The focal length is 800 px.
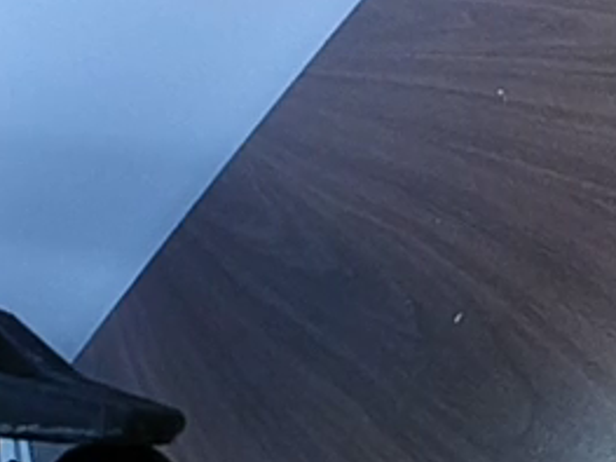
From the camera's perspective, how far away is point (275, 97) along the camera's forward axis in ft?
2.437

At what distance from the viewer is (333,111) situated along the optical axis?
0.589 metres

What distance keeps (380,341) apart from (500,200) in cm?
9.1

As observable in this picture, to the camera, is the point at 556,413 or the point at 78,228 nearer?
the point at 556,413

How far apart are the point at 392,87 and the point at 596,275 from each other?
26.8 centimetres

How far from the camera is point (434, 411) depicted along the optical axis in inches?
13.09

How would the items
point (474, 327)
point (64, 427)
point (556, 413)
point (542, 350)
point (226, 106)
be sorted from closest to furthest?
point (64, 427) → point (556, 413) → point (542, 350) → point (474, 327) → point (226, 106)

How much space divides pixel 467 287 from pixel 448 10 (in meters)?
0.262

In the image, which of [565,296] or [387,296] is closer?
[565,296]

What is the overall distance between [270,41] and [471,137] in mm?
339

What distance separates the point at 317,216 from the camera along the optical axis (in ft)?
1.675

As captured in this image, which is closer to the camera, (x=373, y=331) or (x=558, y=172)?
(x=558, y=172)

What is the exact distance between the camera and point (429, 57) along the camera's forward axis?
533mm

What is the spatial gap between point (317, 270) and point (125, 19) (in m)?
0.335

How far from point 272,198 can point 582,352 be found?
31.8cm

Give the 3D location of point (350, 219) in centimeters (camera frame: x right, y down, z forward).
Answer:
(2.5, -0.7, 48.1)

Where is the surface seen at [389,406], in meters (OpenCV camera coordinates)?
(0.038, 0.079, 0.355)

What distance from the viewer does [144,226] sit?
2.369 feet

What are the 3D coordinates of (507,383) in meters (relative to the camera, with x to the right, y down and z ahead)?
(0.081, 0.060, 0.312)

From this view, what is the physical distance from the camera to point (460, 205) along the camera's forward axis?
16.09 inches

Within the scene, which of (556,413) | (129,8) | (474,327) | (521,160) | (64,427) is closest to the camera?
(64,427)

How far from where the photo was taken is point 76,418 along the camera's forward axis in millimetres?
93

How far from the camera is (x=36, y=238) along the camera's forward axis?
687 mm
